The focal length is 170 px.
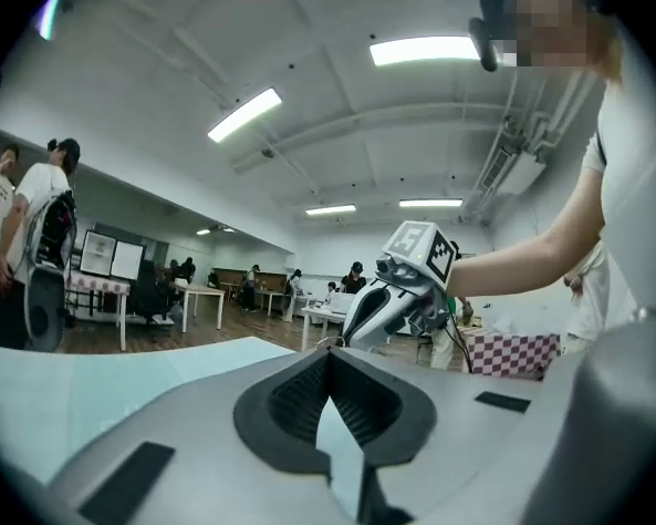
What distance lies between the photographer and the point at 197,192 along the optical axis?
7.928 feet

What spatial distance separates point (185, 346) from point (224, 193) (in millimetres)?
2799

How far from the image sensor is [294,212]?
15.154ft

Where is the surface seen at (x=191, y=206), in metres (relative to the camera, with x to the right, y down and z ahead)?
(-2.375, -0.997, 2.376)

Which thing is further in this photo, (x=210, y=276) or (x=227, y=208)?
(x=210, y=276)

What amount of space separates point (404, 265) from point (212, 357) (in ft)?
2.065

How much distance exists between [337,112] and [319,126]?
0.363m

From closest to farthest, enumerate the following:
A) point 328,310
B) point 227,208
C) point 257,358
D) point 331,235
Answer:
point 257,358 → point 328,310 → point 227,208 → point 331,235

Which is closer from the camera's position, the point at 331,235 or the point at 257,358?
the point at 257,358

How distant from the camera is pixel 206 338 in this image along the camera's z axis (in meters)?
1.995

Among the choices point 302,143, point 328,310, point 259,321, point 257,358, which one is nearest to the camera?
point 257,358

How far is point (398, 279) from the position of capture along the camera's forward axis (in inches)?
8.46

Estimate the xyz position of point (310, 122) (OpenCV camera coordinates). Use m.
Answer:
(-0.273, -2.252, 2.236)

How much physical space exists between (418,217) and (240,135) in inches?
175.44

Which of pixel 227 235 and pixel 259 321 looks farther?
pixel 227 235

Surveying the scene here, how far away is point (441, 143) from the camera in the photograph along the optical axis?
216.8 cm

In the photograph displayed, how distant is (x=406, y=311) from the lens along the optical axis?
0.196 m

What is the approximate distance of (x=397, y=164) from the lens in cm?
283.3

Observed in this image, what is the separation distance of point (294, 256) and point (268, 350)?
4.382 meters

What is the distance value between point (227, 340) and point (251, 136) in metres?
3.412

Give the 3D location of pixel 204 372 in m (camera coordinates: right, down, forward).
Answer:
(-0.345, 0.307, 0.349)

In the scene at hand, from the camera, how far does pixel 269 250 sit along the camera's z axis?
16.154 ft

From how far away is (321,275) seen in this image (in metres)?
4.659
